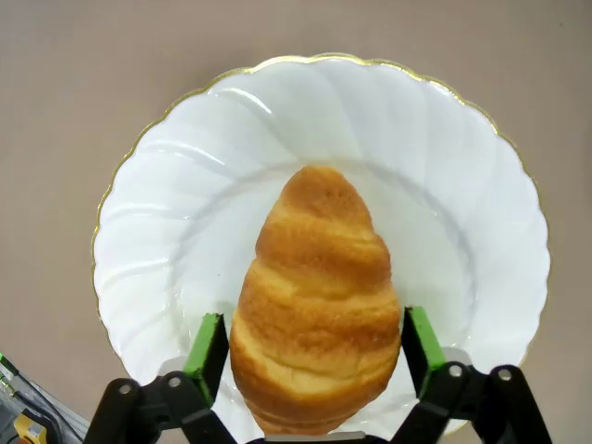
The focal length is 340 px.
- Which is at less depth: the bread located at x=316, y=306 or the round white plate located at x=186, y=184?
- The bread, it seems.
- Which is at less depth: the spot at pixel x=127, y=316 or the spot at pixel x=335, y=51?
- The spot at pixel x=335, y=51, it seems.
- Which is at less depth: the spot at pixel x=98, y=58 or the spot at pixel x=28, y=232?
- The spot at pixel x=98, y=58, it seems.
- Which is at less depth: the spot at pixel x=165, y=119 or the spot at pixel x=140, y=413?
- The spot at pixel x=140, y=413, it seems.
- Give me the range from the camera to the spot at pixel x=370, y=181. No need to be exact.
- I'd estimate 13 cm.
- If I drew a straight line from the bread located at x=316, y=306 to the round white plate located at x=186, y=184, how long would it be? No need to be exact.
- I'd say 7 cm.
